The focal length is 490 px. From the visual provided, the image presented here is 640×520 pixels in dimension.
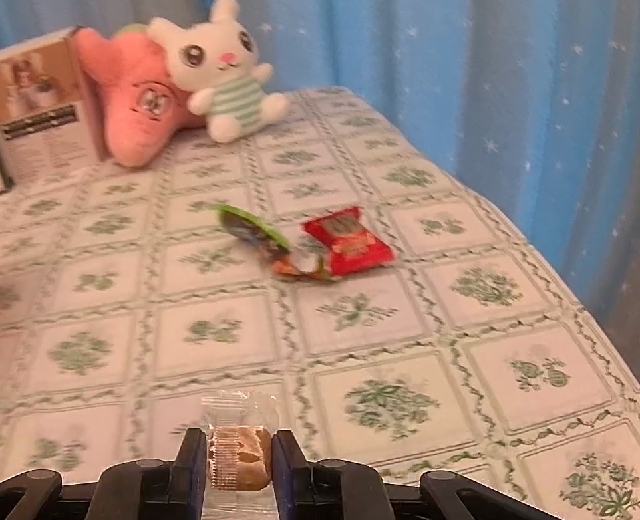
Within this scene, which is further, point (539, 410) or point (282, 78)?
point (282, 78)

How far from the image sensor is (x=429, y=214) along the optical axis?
1.492 ft

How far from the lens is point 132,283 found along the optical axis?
39.0 cm

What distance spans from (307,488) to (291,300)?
272 millimetres

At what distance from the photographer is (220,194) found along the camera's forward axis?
50.0 centimetres

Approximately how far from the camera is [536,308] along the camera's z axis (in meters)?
0.342

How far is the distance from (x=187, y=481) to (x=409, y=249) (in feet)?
1.117

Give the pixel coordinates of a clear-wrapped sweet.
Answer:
(239,449)

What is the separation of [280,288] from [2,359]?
226 mm

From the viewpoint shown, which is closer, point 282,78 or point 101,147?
point 101,147

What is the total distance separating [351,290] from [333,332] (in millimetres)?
46

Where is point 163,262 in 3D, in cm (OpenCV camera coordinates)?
(-13.3, 0.1, 41.0)

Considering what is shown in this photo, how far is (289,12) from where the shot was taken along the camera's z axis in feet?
2.411

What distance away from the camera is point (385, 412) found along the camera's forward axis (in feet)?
0.910

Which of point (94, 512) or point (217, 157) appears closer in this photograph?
point (94, 512)

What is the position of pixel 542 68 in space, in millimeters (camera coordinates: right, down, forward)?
(396, -340, 764)

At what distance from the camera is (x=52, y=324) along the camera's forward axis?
1.158ft

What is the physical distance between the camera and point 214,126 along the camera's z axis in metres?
0.587
